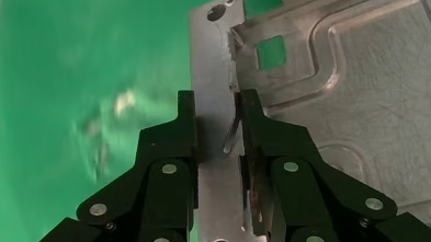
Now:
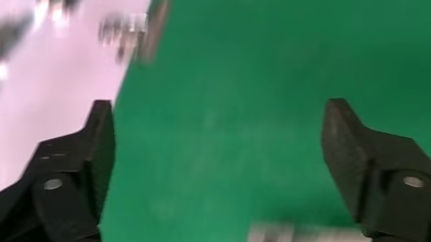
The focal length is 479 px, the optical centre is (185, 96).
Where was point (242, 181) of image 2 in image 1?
out of view
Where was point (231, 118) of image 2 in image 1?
out of view
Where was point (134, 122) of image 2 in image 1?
out of view
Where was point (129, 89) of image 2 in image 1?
out of view
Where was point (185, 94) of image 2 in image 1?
out of view
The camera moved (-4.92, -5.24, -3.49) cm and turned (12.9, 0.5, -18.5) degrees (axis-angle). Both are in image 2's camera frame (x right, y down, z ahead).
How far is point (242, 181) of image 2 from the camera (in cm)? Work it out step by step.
Match in image 1: out of view, so can't triangulate
Depth ≈ 28.2 cm
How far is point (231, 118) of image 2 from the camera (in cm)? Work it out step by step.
Match in image 1: out of view, so can't triangulate
Depth ≈ 31.0 cm
